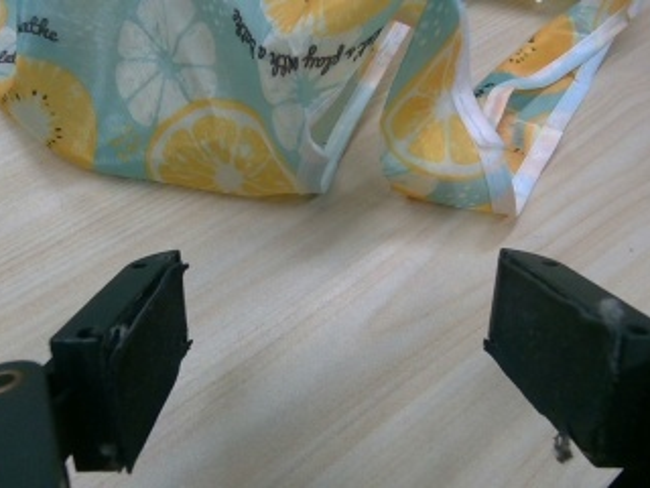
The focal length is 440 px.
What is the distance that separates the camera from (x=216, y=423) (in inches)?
4.63

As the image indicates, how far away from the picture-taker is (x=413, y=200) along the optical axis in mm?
157

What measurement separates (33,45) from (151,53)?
0.041m

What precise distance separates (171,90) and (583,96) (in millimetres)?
164

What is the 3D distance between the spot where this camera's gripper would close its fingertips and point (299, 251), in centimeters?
3.4

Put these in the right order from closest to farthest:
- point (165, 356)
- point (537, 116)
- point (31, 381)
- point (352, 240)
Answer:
point (31, 381) → point (165, 356) → point (352, 240) → point (537, 116)

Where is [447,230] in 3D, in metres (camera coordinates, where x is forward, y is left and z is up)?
(0.151, -0.041, 0.004)

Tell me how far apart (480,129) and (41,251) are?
0.145 metres

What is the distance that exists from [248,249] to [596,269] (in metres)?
0.114

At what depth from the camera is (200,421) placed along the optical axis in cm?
11.8

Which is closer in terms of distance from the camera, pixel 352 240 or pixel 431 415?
pixel 431 415

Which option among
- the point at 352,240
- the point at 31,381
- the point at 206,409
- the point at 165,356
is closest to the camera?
the point at 31,381

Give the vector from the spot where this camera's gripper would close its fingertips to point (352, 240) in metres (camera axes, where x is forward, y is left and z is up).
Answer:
(0.034, -0.005, 0.009)

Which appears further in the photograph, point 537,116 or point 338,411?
point 537,116

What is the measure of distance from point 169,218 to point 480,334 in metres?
0.106

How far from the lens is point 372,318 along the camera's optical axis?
0.135 meters

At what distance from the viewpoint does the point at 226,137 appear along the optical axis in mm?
135

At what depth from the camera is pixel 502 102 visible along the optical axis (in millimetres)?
168

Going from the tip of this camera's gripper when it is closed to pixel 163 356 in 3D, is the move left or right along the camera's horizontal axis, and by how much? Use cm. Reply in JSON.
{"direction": "left", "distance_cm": 3.6}

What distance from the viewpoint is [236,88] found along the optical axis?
0.412 feet

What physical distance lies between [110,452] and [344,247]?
94 mm

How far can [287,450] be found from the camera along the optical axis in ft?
0.380

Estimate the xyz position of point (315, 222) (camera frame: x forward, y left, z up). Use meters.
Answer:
(0.150, 0.003, 0.007)

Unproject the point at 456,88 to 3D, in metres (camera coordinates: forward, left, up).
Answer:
(0.133, -0.039, 0.046)

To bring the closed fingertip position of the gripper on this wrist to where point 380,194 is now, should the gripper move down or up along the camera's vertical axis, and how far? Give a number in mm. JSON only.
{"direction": "up", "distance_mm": 25}

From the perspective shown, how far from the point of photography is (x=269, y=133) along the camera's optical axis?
0.131 metres

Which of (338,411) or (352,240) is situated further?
(352,240)
